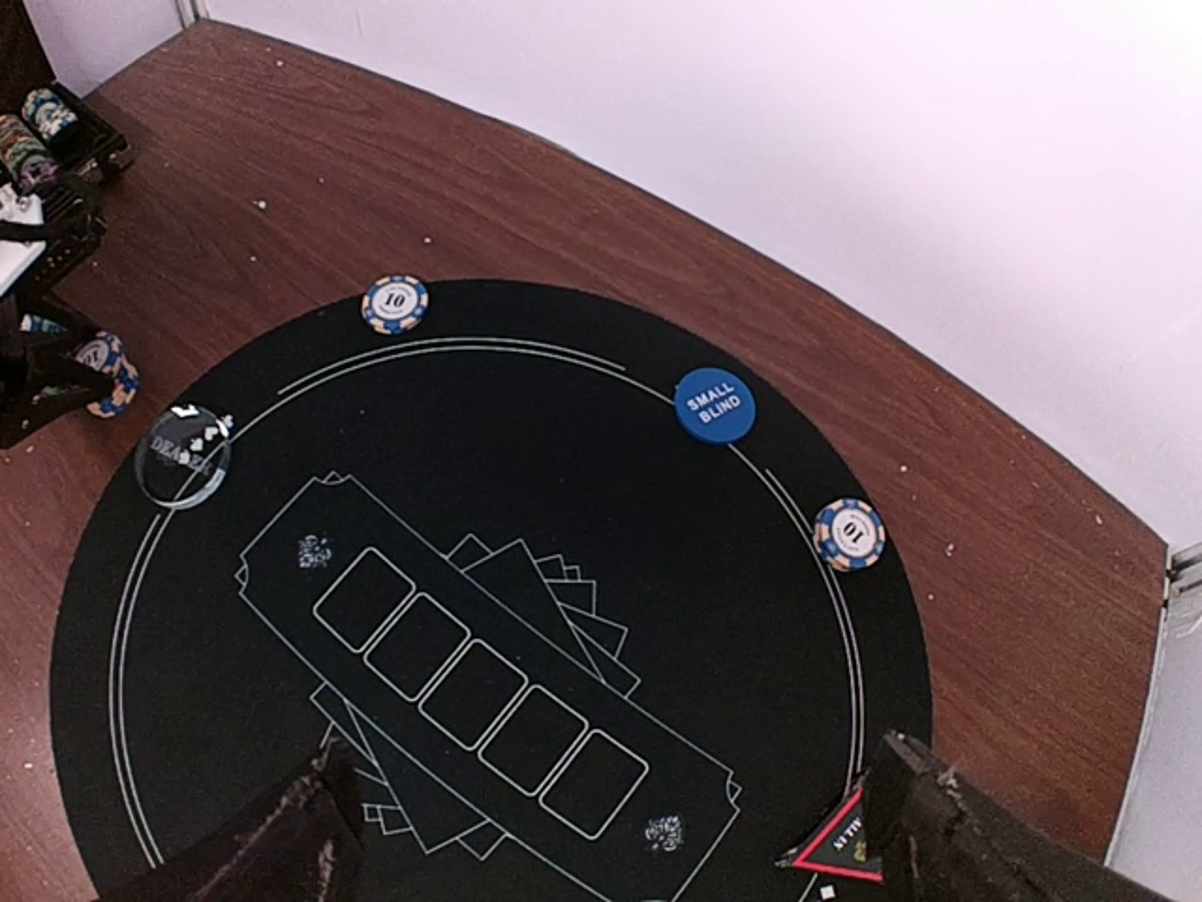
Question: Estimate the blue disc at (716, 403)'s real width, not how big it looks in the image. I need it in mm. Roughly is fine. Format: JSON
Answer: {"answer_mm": 48}

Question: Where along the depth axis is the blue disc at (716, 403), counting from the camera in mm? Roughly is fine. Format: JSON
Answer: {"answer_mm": 365}

